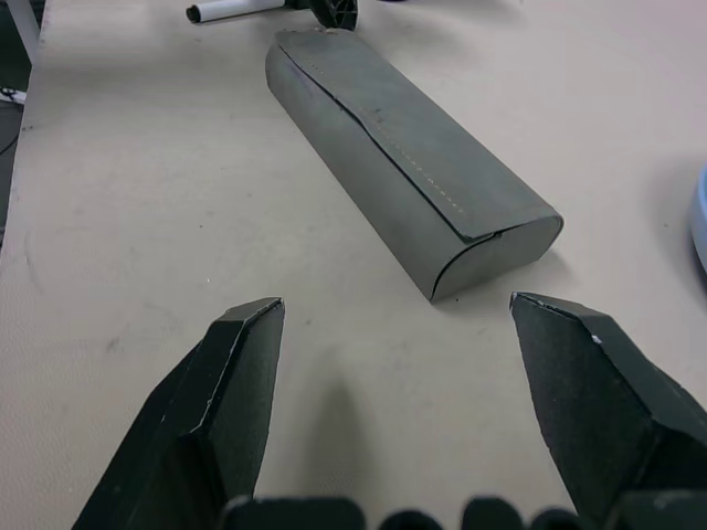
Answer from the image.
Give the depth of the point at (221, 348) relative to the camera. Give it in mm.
71 mm
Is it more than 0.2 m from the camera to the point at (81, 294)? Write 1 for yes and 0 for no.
0
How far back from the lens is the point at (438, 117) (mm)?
170 mm
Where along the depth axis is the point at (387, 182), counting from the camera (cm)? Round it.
15 cm
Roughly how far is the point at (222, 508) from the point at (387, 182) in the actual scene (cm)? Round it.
11 cm
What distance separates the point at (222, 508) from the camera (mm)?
64 mm
